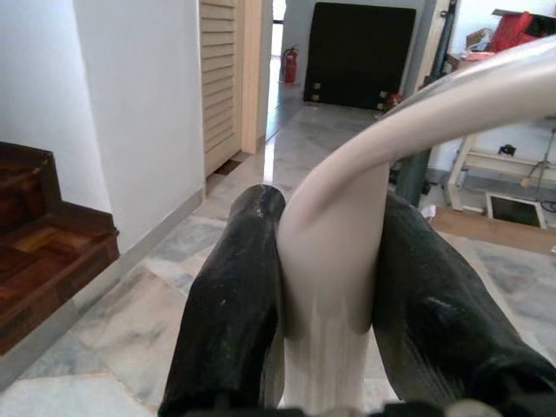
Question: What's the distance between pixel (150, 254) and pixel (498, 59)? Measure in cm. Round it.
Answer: Measured point to point, pixel (150, 254) and pixel (498, 59) are 133 centimeters apart.

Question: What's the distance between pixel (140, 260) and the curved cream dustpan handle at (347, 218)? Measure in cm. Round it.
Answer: Measured point to point, pixel (140, 260) and the curved cream dustpan handle at (347, 218) are 129 centimeters apart.

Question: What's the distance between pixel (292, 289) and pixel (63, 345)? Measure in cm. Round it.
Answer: Measured point to point, pixel (292, 289) and pixel (63, 345) are 109 centimeters apart.

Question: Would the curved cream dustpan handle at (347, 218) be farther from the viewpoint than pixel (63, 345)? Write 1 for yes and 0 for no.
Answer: 0

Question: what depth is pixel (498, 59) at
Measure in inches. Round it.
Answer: The distance between the lens and pixel (498, 59) is 2 inches.

